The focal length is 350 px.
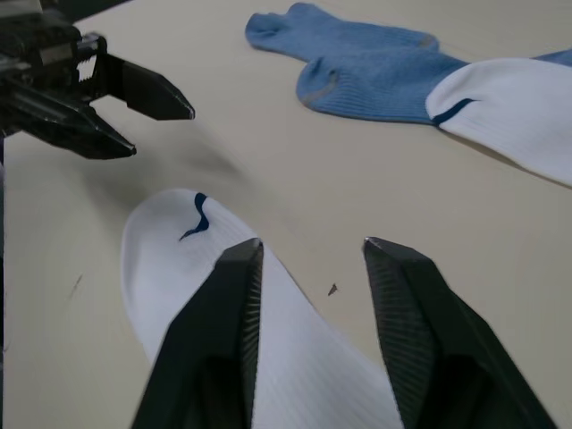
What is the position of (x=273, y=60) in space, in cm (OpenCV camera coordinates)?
(-1.3, -15.2, 34.6)

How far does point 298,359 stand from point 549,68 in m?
0.249

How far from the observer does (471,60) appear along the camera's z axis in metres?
0.282

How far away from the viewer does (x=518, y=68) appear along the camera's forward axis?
0.240m

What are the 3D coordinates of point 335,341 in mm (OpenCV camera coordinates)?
(22, 58, 158)

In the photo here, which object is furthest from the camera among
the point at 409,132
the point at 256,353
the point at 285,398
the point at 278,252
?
the point at 409,132

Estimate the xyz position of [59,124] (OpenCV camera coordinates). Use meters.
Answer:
(-0.112, -0.044, 0.172)

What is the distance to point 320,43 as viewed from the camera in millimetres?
340

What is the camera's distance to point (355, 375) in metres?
0.147

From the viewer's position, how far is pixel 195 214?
0.225 m

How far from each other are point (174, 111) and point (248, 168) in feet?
0.202

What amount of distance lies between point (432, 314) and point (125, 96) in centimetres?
23.5

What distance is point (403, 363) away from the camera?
0.071 meters

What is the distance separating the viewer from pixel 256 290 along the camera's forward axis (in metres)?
0.078

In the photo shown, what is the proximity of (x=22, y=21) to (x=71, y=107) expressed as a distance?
0.218 feet

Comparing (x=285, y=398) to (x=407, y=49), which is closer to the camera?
(x=285, y=398)

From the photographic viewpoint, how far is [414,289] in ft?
0.224

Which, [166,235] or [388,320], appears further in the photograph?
[166,235]

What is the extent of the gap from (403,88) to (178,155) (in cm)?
18.1

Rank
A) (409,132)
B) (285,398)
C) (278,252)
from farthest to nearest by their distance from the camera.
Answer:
1. (409,132)
2. (278,252)
3. (285,398)

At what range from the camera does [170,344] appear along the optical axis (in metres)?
0.061

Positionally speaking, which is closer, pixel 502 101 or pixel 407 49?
pixel 502 101

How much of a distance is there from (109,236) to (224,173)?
87 mm
